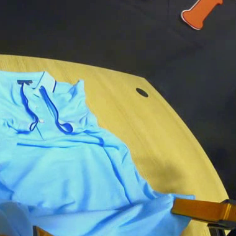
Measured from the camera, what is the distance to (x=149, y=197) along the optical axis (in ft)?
1.16

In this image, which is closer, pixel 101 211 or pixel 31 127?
pixel 101 211

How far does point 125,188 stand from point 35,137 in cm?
19.6

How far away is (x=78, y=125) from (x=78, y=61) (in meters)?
0.41

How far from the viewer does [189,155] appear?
1.998 ft

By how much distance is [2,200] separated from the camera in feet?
0.68

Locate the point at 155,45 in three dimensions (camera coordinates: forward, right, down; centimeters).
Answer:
(77.0, 18.5, -33.0)

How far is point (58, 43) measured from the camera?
59.6cm

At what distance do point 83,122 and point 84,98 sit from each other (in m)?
0.13

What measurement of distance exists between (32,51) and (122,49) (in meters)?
0.33

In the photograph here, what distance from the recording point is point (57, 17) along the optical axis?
19.70 inches

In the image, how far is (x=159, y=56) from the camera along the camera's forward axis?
0.84m

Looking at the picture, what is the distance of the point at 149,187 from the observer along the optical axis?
37.5 cm

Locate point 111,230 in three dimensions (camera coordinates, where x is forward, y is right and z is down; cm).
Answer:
(23.5, 0.6, 16.8)

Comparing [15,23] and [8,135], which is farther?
[15,23]

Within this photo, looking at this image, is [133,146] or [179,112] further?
[179,112]

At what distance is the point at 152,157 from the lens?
1.574 feet
